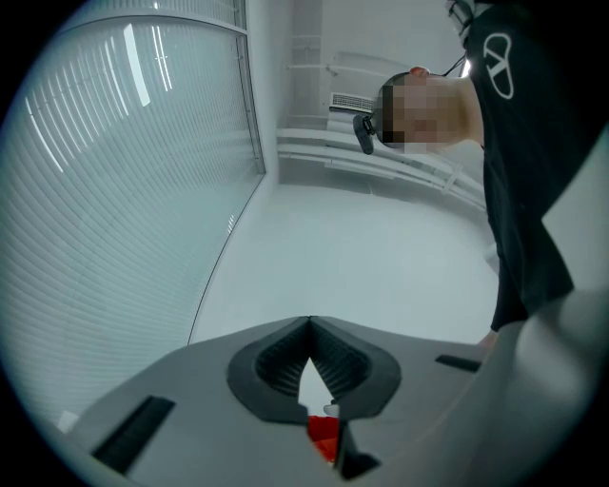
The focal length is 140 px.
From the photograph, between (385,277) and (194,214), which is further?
(385,277)

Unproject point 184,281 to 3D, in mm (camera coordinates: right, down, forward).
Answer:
(-537, 172, 516)

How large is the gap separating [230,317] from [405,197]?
2227mm

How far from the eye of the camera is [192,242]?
56.0cm

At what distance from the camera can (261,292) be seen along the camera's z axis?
3.066 ft

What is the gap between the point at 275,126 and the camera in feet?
3.86

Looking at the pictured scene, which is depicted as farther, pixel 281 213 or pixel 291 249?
pixel 281 213

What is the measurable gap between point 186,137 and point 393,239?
1.58m

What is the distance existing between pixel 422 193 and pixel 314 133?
5.661 feet

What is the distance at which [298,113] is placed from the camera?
4.610ft

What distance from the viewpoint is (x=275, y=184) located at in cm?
151.6

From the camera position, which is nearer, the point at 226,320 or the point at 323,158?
the point at 226,320

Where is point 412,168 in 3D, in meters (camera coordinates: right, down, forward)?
(1.174, -0.807, 1.251)

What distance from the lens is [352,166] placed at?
4.630ft

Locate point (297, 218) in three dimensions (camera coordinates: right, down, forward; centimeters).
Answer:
(-7.1, -22.5, 131.8)

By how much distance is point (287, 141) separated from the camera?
1.36 m

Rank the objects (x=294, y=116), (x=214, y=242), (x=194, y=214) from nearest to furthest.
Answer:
(x=194, y=214) → (x=214, y=242) → (x=294, y=116)

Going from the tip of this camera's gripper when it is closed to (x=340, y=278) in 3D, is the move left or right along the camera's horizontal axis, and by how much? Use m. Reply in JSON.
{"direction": "right", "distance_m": 0.247}

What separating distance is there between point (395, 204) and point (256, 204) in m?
1.51

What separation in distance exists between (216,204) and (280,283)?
650 mm

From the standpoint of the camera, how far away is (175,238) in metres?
0.46

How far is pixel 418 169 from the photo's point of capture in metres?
1.24

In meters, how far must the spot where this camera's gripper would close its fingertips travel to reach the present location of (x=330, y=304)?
0.89

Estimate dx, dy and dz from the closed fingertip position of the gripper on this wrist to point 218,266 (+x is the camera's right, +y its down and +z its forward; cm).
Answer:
(-50.3, 8.6, 63.2)

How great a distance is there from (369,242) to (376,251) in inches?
4.06

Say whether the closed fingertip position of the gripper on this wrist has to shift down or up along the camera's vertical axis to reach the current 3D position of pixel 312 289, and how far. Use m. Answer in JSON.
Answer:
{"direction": "down", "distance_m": 0.273}

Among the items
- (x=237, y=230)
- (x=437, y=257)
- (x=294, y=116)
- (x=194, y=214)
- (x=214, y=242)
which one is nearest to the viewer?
(x=194, y=214)
